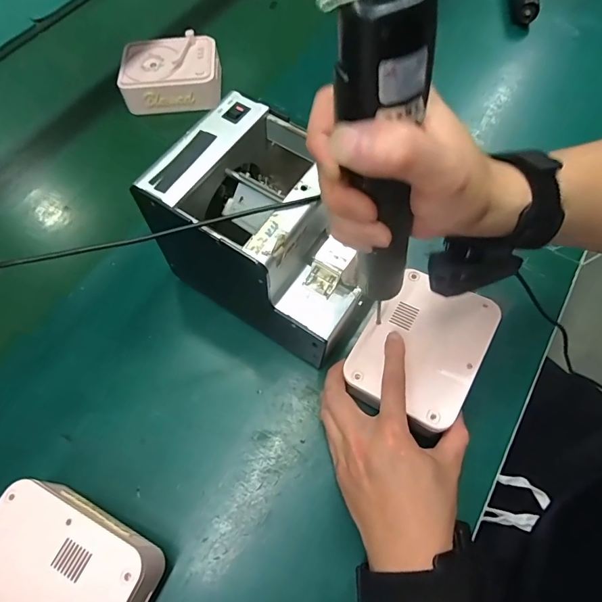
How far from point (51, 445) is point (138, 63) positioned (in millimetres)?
476

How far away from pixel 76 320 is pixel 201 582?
10.66 inches

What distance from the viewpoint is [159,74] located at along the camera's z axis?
53.3 centimetres

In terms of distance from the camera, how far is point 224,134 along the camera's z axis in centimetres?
32.4

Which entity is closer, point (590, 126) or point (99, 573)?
point (99, 573)

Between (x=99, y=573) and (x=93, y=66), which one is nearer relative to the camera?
(x=99, y=573)

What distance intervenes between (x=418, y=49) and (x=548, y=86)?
557mm

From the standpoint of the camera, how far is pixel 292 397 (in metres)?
0.390

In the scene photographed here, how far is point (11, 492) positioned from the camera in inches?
12.21

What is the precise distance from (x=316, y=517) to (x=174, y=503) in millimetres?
121

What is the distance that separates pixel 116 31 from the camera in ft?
2.974

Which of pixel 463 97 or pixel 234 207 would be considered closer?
pixel 234 207

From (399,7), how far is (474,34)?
0.612m

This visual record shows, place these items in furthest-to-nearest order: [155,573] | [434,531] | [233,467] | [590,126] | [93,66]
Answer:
[93,66] → [590,126] → [233,467] → [155,573] → [434,531]

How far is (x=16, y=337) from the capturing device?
424 mm

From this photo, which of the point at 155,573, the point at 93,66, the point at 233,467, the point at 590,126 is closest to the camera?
the point at 155,573

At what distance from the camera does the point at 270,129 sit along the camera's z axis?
0.349 metres

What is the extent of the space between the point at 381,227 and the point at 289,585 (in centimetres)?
29.3

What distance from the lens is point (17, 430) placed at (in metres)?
0.379

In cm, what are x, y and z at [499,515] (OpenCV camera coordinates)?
(19.5, 21.1, 40.7)

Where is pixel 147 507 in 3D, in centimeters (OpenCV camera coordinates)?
(-13.0, 17.4, 34.8)

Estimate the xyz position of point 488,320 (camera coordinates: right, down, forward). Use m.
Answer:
(0.162, 0.017, 0.358)

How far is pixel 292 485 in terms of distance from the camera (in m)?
0.356
